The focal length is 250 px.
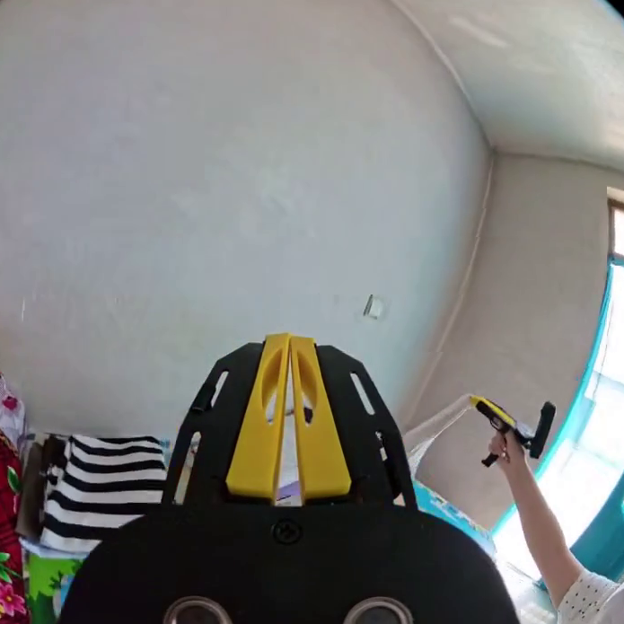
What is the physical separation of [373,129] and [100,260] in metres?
1.062

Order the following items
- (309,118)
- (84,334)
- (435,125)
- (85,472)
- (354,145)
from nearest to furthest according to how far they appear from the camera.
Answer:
1. (85,472)
2. (84,334)
3. (309,118)
4. (354,145)
5. (435,125)

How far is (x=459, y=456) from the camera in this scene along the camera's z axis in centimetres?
150.9

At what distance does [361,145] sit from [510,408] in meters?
1.822

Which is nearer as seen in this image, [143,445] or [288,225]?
[143,445]

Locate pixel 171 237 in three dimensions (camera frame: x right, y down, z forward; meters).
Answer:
(-0.363, -0.202, 0.590)

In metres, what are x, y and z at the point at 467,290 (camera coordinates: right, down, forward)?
(1.245, -0.189, 1.832)

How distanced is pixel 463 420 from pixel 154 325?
1.984m

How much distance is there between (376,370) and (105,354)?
1267 mm

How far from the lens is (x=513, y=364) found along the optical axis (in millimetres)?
1458

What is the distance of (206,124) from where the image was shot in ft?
1.768

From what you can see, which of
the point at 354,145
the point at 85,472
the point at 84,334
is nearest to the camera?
the point at 85,472

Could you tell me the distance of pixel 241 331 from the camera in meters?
0.809

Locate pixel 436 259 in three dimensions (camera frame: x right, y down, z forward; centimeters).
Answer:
(76.8, -32.7, 145.3)

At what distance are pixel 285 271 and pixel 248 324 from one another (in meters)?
0.214

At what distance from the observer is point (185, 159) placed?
54.2 cm

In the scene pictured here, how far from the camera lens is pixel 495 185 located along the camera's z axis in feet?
5.832

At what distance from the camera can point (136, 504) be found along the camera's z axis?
0.382m

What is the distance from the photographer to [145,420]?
26.26 inches

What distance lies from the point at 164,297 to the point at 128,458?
1.524ft

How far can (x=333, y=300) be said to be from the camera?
3.345 ft

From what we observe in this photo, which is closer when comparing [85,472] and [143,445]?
[85,472]

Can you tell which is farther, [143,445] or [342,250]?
[342,250]
